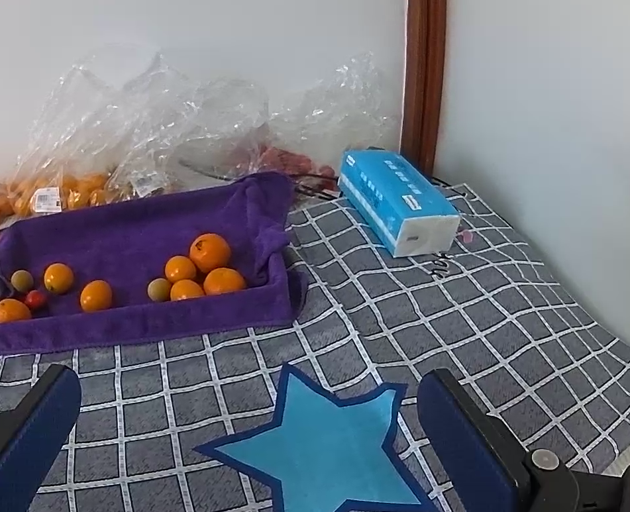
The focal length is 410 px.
the purple towel near (x=136, y=322) distance from lens: 0.333 m.
point (x=181, y=169) depth from viewpoint: 0.523 m.
estimated depth of point (x=387, y=384): 0.307 m.
the blue tissue pack near (x=398, y=201) distance from lens: 0.437 m.
point (x=320, y=184) z-depth: 0.574 m.
estimated depth of point (x=293, y=415): 0.295 m.
lens-to-point (x=128, y=302) distance: 0.379 m.
camera-to-point (x=172, y=228) distance: 0.483 m.
